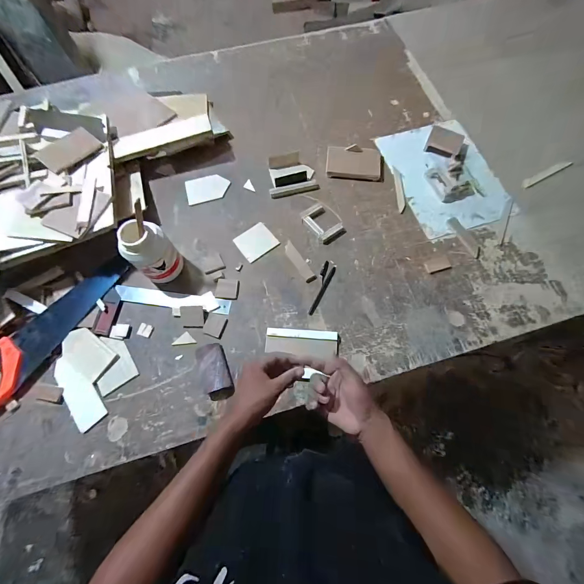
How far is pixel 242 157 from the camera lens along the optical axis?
0.86 metres

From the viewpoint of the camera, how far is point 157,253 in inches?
25.13

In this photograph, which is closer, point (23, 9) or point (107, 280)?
point (107, 280)

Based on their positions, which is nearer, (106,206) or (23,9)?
(106,206)

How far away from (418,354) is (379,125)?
2.311 feet

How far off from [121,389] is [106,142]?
2.023 ft

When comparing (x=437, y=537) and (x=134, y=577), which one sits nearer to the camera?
(x=134, y=577)

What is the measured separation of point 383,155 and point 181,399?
840mm

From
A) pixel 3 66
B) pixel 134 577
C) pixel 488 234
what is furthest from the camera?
pixel 3 66

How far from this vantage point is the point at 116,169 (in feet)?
2.56

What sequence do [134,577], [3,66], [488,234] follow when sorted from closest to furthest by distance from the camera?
[134,577] → [488,234] → [3,66]

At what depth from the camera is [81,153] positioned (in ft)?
2.39

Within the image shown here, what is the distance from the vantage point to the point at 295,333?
66.5 cm

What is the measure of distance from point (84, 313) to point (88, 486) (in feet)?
3.38

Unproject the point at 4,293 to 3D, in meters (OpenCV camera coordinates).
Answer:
(-0.663, 0.003, 0.679)

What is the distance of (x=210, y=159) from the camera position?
2.818ft

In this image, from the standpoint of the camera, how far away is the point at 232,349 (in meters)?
0.67

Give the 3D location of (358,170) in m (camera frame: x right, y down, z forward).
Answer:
(0.186, -0.337, 0.820)

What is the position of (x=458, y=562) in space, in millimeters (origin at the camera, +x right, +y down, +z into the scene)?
(195, 318, 347)

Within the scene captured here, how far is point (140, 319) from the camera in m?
0.69

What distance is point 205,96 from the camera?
0.90 m

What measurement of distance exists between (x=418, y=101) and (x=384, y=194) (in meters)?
0.37

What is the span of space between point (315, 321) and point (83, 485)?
52.09 inches
